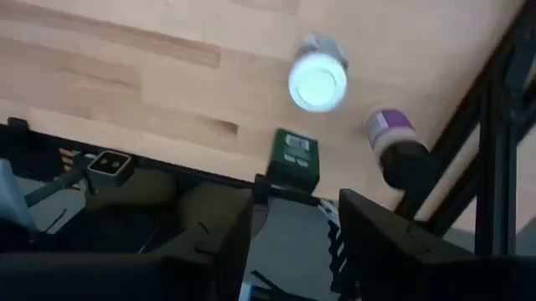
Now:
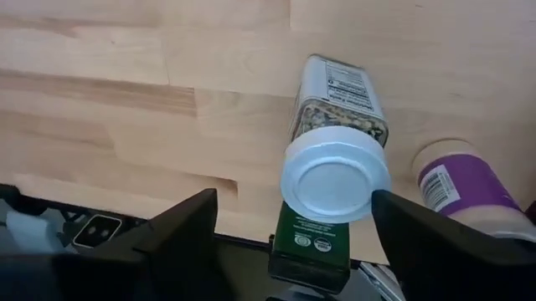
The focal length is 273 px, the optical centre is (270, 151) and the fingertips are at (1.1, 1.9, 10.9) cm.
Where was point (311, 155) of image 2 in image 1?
[310, 63]
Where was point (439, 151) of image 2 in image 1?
[378, 107]
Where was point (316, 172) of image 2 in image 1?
[310, 75]
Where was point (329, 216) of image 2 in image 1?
[312, 106]
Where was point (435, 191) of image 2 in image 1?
[375, 126]
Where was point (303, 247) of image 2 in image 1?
[290, 161]
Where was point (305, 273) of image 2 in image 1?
[290, 177]
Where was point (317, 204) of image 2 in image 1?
[307, 95]
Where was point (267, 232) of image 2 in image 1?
[253, 172]
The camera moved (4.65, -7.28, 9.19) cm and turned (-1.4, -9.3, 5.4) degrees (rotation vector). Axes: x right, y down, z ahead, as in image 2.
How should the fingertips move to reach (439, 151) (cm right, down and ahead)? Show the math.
Match in image 1: (378, 107)
Lens distortion: small
With the camera's turn undone = (378, 107) rotated by (1.4, 9.3, -5.4) degrees = (428, 83)
Shift in y = 83 - 151 = -68 px
Pixels from centre = 83 - 151 = -68 px
Depth = (focal length × move down - pixels from centre × move ahead) / shift = (273 × (-7.28) - (-68) × 9.19) / (-68) = (-1987.44 - (-624.92)) / (-68) = -1362.52 / (-68) = 20.0 cm
Right of the camera = (x - centre x) × depth / focal length = (439 - 270) × 20.0 / 273 = 12.4 cm
Down from the camera = (y - centre y) × depth / focal length = (151 - 151) × 20.0 / 273 = 0.0 cm
From the fingertips = (right, down, depth) - fingertips = (12.4, 0.0, 20.0) - (1.1, 1.9, 10.9) = (11.3, -1.9, 9.1) cm
Between the fingers? no
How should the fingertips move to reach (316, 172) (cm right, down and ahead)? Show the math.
Match in image 1: (310, 75)
Lens distortion: small
With the camera's turn undone = (310, 75) rotated by (1.4, 9.3, -5.4) degrees = (349, 59)
Shift in y = 59 - 172 = -113 px
Pixels from centre = 59 - 151 = -92 px
Depth = (focal length × move down - pixels from centre × move ahead) / shift = (273 × (-7.28) - (-92) × 9.19) / (-113) = (-1987.44 - (-845.48)) / (-113) = -1141.96 / (-113) = 10.1 cm
Right of the camera = (x - centre x) × depth / focal length = (316 - 270) × 10.1 / 273 = 1.7 cm
Down from the camera = (y - centre y) × depth / focal length = (172 - 151) × 10.1 / 273 = 0.8 cm
From the fingertips = (right, down, depth) - fingertips = (1.7, 0.8, 10.1) - (1.1, 1.9, 10.9) = (0.6, -1.1, -0.8) cm
Between the fingers? maybe
